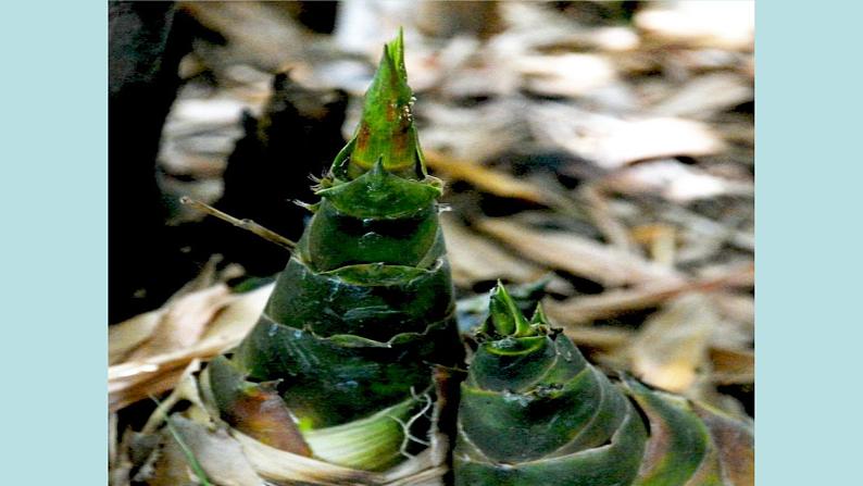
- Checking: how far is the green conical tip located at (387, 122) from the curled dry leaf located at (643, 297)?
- around 12.7 inches
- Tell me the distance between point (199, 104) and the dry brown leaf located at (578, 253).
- around 11.4 inches
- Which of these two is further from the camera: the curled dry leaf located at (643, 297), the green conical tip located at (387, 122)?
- the curled dry leaf
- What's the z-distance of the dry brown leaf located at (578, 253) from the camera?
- around 40.7 inches
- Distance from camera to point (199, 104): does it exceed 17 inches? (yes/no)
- yes
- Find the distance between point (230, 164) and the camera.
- around 40.6 inches
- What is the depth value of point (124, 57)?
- around 38.2 inches
